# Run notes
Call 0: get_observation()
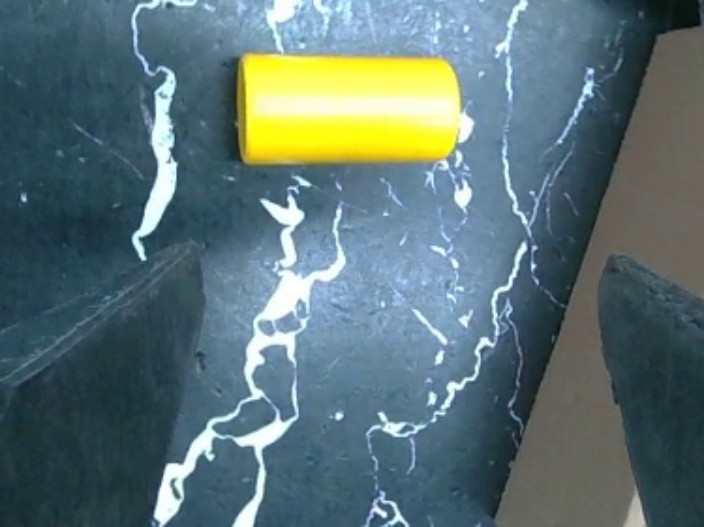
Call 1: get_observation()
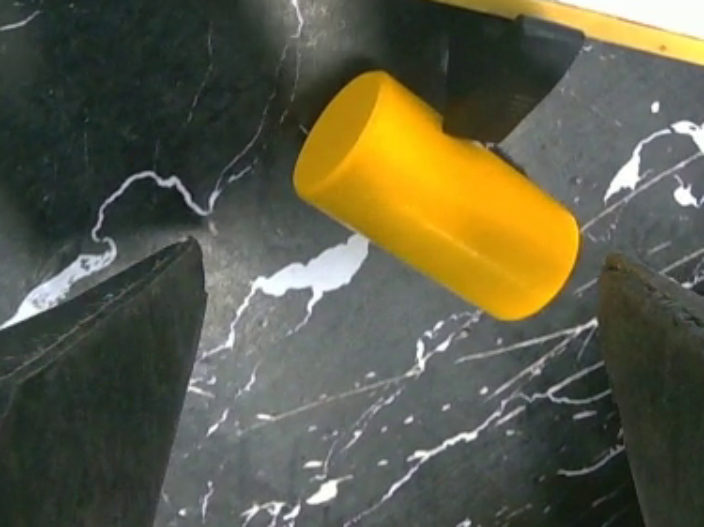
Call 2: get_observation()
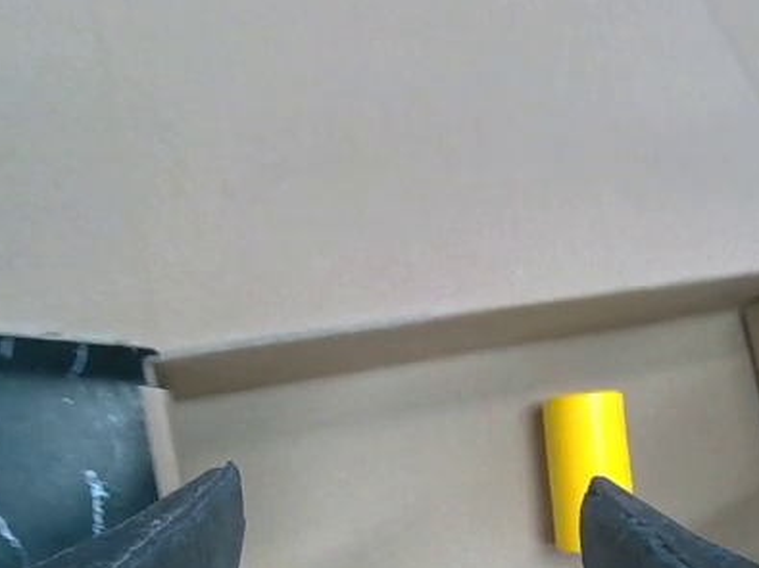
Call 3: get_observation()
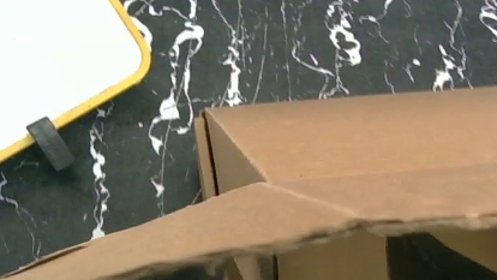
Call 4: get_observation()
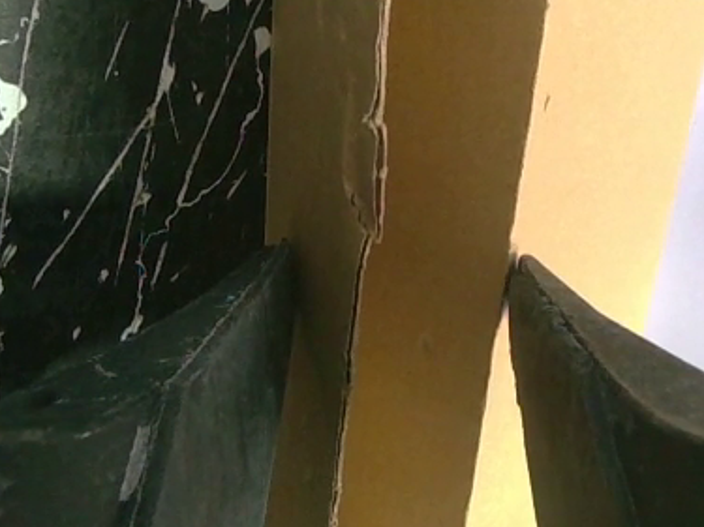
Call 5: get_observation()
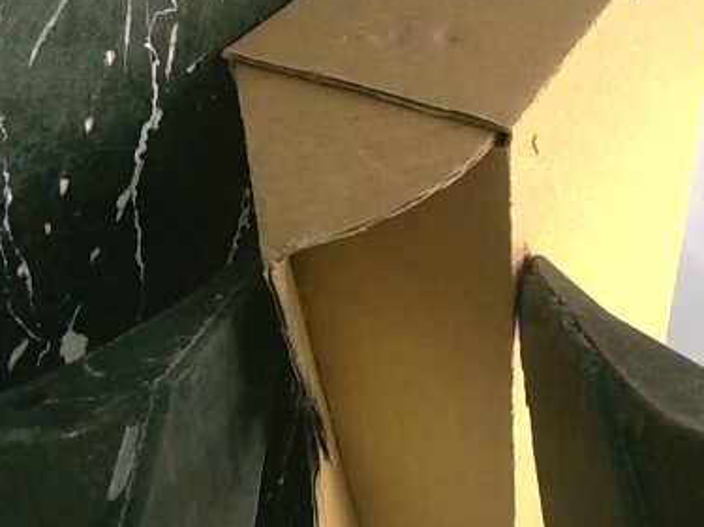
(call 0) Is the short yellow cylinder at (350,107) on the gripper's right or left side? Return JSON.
{"value": "left"}

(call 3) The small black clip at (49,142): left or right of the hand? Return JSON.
{"value": "left"}

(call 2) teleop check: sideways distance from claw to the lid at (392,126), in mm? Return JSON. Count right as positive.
{"right_mm": -7}

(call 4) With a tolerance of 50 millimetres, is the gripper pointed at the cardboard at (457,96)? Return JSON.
{"value": true}

